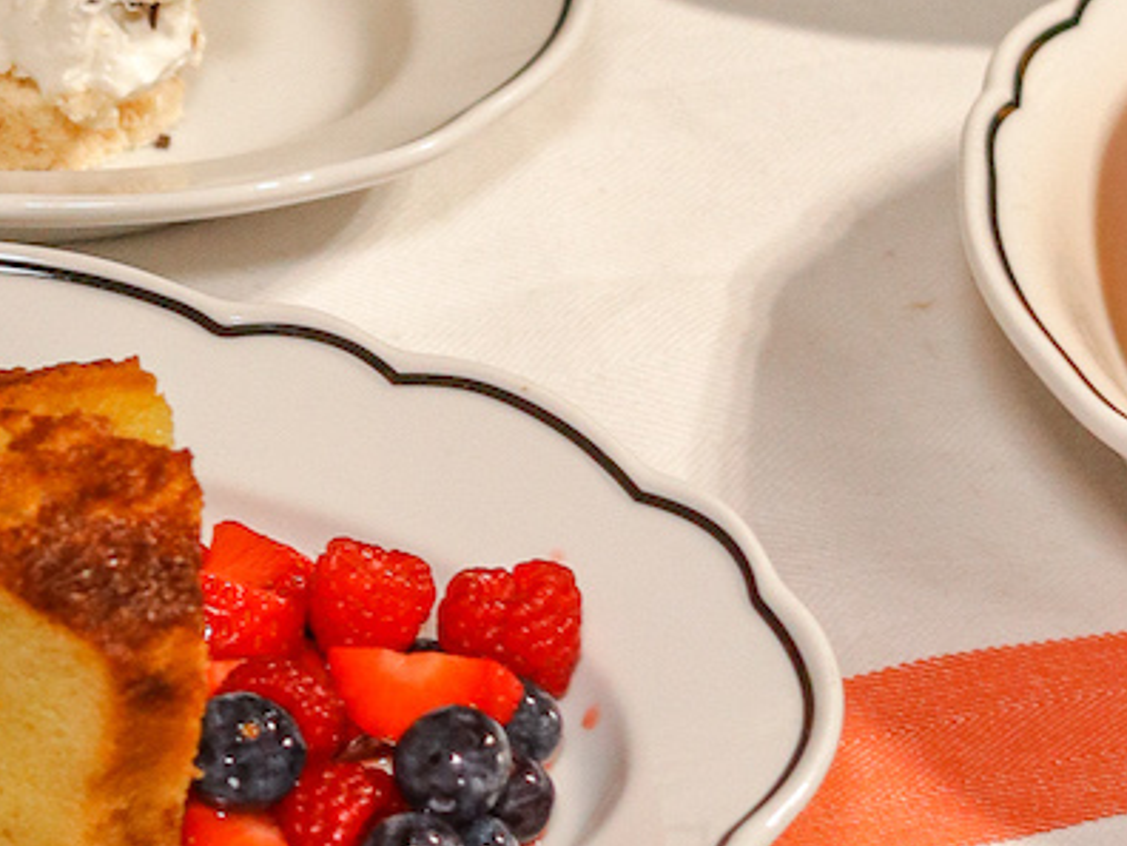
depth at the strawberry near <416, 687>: 52 cm
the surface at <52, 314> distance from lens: 56 cm
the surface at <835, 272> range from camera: 62 cm
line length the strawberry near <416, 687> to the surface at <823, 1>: 20 cm
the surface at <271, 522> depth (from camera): 55 cm
